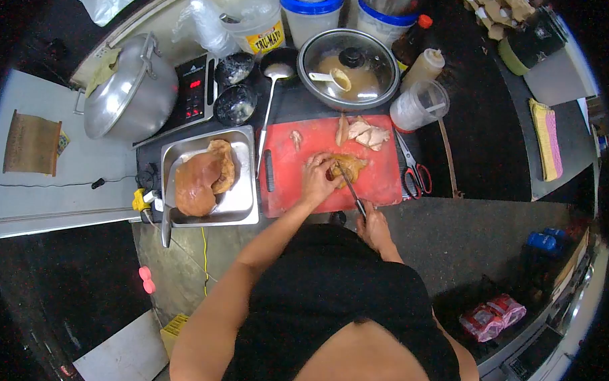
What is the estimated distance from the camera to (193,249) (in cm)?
136.0

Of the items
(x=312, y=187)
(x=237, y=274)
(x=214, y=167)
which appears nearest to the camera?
(x=237, y=274)

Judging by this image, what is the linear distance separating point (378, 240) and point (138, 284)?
223.0 centimetres

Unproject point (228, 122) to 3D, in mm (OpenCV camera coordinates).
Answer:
(-229, -208, 567)

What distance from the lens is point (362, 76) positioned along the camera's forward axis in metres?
0.584

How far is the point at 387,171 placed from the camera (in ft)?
1.772

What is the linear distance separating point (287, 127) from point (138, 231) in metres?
1.804

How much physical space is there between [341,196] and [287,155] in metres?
0.186

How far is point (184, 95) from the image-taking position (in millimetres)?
534

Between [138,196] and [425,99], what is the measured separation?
98.0cm

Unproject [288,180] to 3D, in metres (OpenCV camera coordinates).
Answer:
(-0.045, -0.026, 0.563)

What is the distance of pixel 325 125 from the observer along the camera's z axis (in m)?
0.554

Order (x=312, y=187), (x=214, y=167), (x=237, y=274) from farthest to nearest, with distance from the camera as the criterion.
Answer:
1. (x=214, y=167)
2. (x=312, y=187)
3. (x=237, y=274)

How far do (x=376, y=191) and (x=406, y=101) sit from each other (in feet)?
0.834

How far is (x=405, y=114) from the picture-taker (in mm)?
450

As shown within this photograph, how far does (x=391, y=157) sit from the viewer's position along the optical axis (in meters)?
0.542

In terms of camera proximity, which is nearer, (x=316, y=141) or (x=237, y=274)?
(x=237, y=274)

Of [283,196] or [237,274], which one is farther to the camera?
[283,196]

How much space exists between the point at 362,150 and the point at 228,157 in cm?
37.4

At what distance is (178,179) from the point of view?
1.680ft

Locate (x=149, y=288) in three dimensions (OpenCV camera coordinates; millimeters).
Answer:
(-1492, 921, 1383)

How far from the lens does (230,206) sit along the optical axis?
1.911 feet
